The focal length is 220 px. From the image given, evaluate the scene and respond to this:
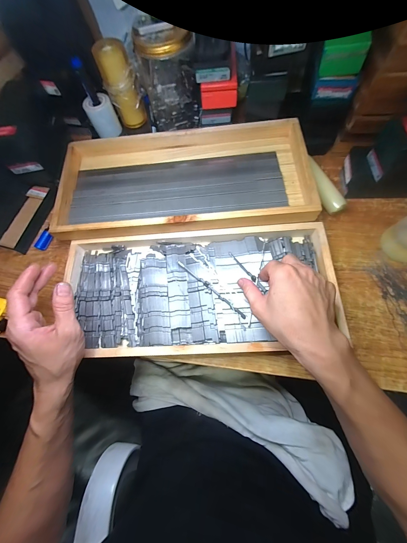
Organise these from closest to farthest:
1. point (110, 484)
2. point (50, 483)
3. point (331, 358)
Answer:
1. point (331, 358)
2. point (50, 483)
3. point (110, 484)

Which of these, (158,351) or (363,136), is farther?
(363,136)

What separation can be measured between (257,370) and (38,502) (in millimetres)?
321

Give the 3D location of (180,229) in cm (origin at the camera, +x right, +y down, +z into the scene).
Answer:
(-3.8, -6.9, 36.6)

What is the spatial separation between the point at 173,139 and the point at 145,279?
0.885ft

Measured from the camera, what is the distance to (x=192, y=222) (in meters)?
0.35

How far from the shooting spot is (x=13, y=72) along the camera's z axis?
42.0cm

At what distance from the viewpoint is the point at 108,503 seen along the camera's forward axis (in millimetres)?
370

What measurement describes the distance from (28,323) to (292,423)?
1.472 ft

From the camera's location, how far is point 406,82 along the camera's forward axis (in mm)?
321

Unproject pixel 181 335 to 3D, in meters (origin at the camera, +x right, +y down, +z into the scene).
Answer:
(-0.034, 0.096, 0.336)

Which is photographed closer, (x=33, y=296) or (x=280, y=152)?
(x=33, y=296)

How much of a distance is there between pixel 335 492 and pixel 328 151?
588mm

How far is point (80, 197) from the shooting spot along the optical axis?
414 millimetres

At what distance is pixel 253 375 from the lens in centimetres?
51.5

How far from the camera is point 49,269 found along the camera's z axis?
12.35 inches

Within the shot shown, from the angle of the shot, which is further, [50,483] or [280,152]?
[280,152]

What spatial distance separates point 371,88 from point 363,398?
43.0cm

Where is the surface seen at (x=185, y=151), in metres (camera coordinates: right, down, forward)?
(-0.035, -0.233, 0.434)

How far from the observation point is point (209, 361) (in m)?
0.33

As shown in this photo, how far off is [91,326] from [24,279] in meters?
0.12

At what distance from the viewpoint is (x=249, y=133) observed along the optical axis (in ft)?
1.39

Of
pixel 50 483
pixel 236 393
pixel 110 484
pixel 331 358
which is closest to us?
pixel 331 358
